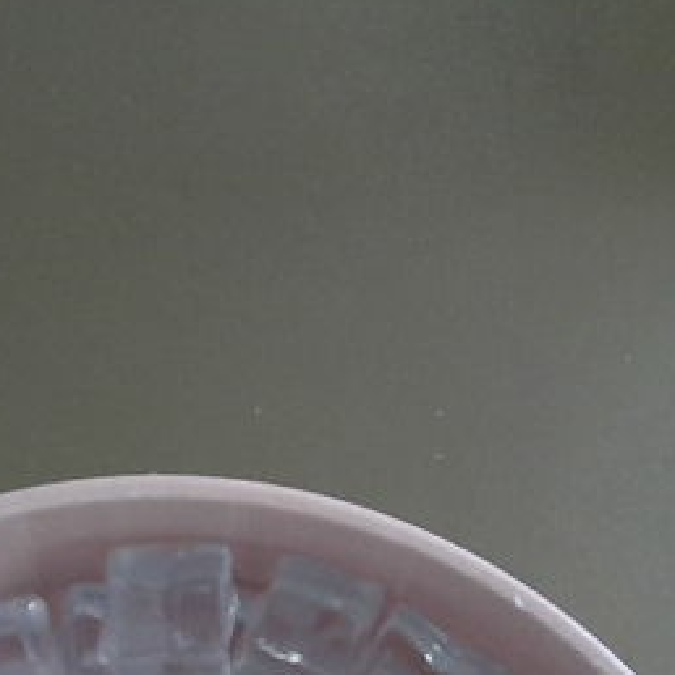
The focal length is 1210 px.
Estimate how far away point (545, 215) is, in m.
0.29
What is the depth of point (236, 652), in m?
0.22
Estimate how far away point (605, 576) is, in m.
0.29
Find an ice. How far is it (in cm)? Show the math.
Location: (171, 600)
Opposite edges: (103, 627), (231, 627)
Apparent size = 231 - 103 = 128 px
Actual size: about 2.3 cm
Distance = focal length * actual size / apparent size = 1210 * 2.3 / 128 = 21.7 cm
